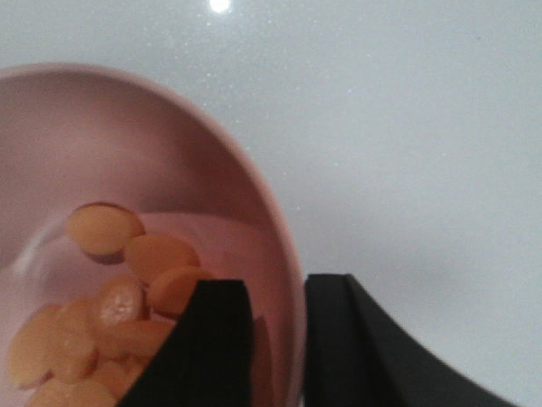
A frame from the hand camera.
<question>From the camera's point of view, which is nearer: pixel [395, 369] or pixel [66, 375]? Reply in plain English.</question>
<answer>Of pixel [395, 369] and pixel [66, 375], the lower depth value goes to pixel [395, 369].</answer>
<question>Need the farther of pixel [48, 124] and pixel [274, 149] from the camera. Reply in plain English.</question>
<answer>In terms of distance to the camera, between pixel [48, 124] and pixel [274, 149] the larger belongs to pixel [274, 149].</answer>
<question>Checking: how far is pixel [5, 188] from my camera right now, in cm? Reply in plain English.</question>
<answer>The camera depth at pixel [5, 188] is 14.0cm.</answer>
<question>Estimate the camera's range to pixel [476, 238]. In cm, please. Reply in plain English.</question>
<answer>Measured from the camera, pixel [476, 238] is 16.0cm away.</answer>
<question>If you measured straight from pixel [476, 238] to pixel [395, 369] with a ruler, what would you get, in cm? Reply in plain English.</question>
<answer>The distance of pixel [476, 238] from pixel [395, 369] is about 10.4cm.</answer>
